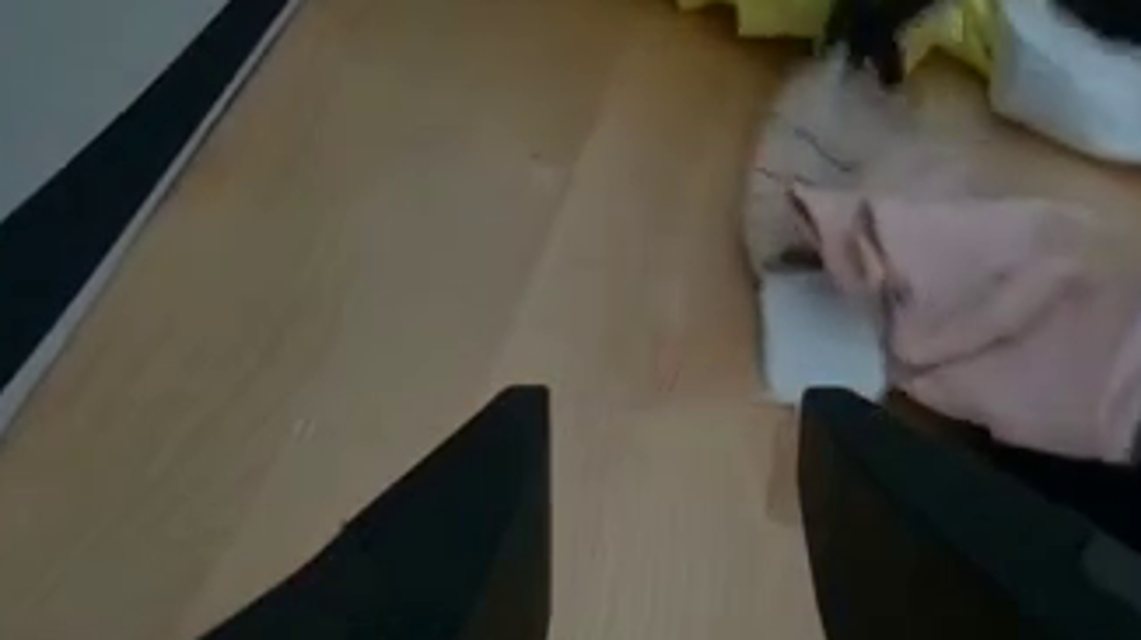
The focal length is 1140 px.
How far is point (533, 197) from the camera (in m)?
0.400
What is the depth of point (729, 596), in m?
0.305
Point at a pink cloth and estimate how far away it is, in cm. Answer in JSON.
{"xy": [1041, 326], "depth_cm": 35.5}
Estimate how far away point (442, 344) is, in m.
0.342
